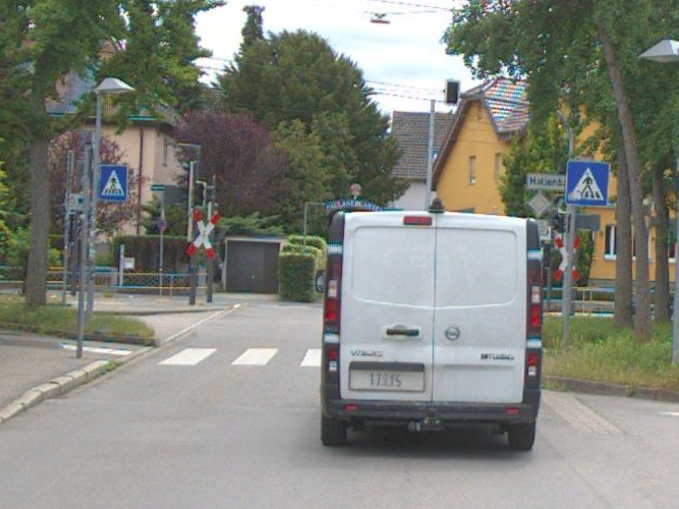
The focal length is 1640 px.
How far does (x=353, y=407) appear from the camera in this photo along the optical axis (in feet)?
43.0

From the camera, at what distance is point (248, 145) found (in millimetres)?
76486

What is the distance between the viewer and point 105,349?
2597 centimetres

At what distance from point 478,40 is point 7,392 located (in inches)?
360

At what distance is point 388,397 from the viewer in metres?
13.1

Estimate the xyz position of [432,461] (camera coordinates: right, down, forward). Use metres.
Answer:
(0.74, 1.57, 13.10)

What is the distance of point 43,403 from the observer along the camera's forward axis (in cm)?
1764

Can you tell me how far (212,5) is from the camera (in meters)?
33.1

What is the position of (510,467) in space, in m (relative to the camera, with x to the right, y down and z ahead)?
(1.34, 1.59, 12.79)

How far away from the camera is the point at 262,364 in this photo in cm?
2389

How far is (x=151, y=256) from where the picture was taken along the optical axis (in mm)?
67876

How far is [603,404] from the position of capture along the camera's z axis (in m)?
18.9

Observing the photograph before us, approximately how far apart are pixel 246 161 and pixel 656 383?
5894cm

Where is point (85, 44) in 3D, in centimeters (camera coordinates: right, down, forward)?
(-460, -364, 3055)
